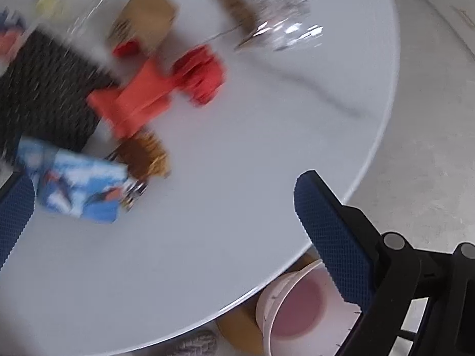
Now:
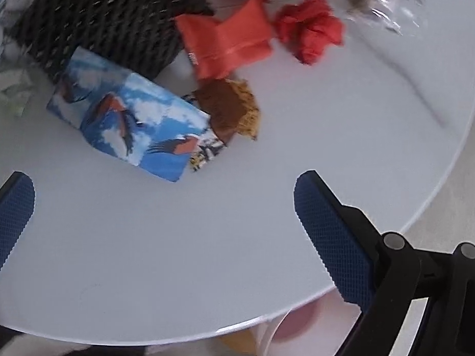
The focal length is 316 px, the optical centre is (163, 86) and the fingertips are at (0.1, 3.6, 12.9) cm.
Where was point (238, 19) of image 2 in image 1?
[135, 85]
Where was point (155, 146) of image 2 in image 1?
[89, 199]
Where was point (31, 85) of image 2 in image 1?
out of view
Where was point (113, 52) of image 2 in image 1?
[47, 134]
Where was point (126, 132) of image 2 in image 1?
[64, 194]
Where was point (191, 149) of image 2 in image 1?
[118, 196]
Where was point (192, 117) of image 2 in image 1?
[113, 171]
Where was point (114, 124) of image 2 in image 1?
[55, 190]
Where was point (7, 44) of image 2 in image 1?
out of view
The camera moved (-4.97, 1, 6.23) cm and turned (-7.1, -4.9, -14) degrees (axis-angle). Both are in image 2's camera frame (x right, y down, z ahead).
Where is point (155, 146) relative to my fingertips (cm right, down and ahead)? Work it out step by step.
Same point in image 1: (89, 199)
Lens distortion: too large to triangulate
Estimated depth ≈ 18.6 cm
Right of the camera = (x − centre x) × depth ÷ focal length = (155 − 163) × 18.6 ÷ 316 = -0.5 cm
Down from the camera = (y − centre y) × depth ÷ focal length = (146 − 86) × 18.6 ÷ 316 = 3.5 cm
From the fingertips = (right, down, depth) − fingertips = (-0.5, 3.5, 18.6) − (0.1, 3.6, 12.9) = (-0.6, -0.1, 5.7) cm
Between the fingers? no
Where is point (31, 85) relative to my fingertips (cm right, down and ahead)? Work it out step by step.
Same point in image 1: out of view, so can't triangulate
Estimated depth ≈ 22.6 cm
Right of the camera ≈ -10.0 cm
Down from the camera ≈ -0.1 cm
From the fingertips = (right, down, depth) − fingertips = (-10.0, -0.1, 22.6) − (0.1, 3.6, 12.9) = (-10.1, -3.7, 9.7) cm
Between the fingers? no
